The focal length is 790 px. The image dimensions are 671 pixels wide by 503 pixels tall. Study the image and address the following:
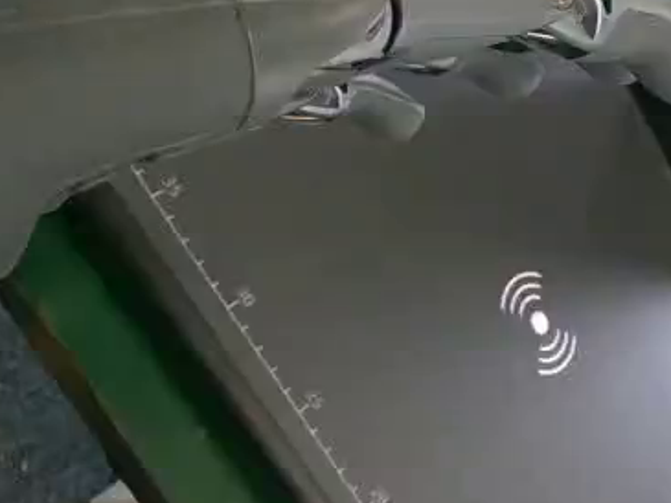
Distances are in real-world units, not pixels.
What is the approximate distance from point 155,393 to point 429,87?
197 mm

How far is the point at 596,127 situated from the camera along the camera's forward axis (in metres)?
0.465

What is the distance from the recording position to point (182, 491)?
328 millimetres

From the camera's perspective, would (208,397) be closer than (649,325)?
Yes

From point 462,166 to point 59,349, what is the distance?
198 millimetres

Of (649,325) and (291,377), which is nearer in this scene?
(291,377)

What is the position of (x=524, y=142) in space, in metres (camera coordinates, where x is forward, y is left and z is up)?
(0.428, -0.104, 0.061)

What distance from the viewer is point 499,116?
1.390 feet

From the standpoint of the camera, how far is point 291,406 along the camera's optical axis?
12.55 inches

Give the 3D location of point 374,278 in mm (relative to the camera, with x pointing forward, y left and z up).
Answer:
(353, -18, -12)

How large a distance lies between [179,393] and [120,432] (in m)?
0.025

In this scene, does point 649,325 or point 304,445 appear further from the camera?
point 649,325

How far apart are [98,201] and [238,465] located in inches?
4.52

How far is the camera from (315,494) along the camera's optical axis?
0.317 m

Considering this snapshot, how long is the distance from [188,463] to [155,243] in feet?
0.291

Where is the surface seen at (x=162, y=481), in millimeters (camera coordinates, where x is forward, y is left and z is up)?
(327, 65, -91)

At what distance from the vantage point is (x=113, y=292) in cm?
32.9

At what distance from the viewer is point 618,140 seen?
47.3cm

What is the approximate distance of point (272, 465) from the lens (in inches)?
12.52

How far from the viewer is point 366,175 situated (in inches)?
14.52

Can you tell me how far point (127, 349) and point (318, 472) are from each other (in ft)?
0.288
